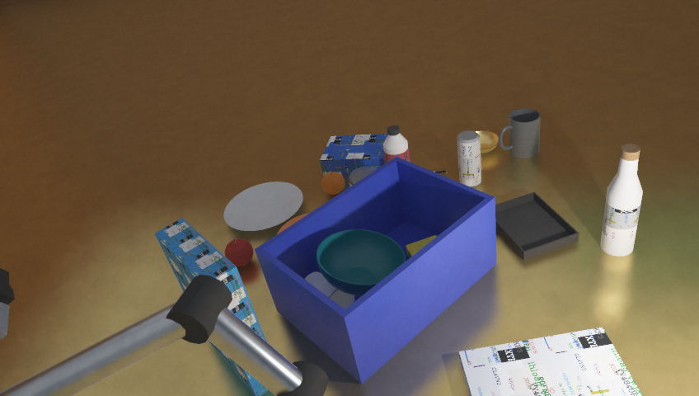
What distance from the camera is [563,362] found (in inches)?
34.62

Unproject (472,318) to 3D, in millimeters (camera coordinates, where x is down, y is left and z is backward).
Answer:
(223, -229, -1010)

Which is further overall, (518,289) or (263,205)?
(263,205)

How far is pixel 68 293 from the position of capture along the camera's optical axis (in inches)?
50.36

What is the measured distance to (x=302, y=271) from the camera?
1.104 meters

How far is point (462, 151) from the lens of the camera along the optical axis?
128.1cm

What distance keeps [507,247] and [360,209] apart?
0.319 m

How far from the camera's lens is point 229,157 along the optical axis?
1676 millimetres

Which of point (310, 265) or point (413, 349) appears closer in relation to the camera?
point (413, 349)

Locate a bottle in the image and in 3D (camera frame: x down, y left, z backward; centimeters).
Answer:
(622, 205), at (1.4, -50.4, -100.1)

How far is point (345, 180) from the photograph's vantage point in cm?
146.1

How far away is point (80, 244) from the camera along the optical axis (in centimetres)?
143.6

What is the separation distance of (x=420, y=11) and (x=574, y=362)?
6.440 feet

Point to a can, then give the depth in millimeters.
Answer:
(469, 157), 1284 millimeters

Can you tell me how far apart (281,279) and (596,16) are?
1.745 m

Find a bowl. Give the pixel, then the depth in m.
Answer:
(358,259), 1.078 m

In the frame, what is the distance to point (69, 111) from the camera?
2.237 metres

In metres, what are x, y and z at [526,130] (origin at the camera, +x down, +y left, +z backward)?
(-0.167, -0.440, -1.351)

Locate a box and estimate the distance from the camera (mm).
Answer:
(353, 153), 1463 mm

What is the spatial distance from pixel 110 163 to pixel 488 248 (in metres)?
1.301

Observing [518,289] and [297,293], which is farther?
[518,289]
